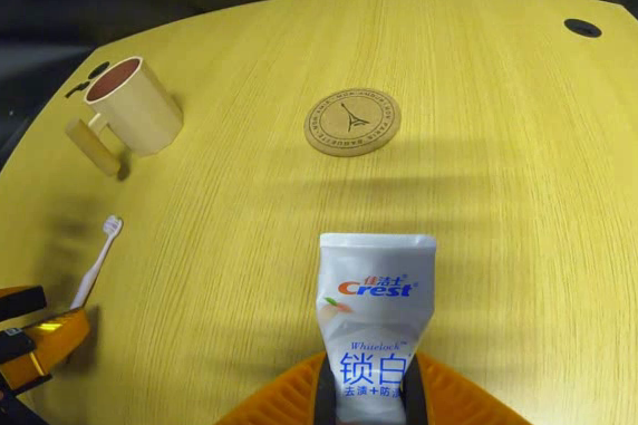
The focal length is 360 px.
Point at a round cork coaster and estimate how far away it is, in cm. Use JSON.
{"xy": [351, 123], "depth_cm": 34.2}
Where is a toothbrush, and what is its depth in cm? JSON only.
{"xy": [114, 220], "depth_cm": 31.2}
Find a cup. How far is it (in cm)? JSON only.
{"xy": [128, 100], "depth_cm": 29.0}
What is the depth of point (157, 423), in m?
0.20
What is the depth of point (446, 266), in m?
0.25
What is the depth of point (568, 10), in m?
0.41
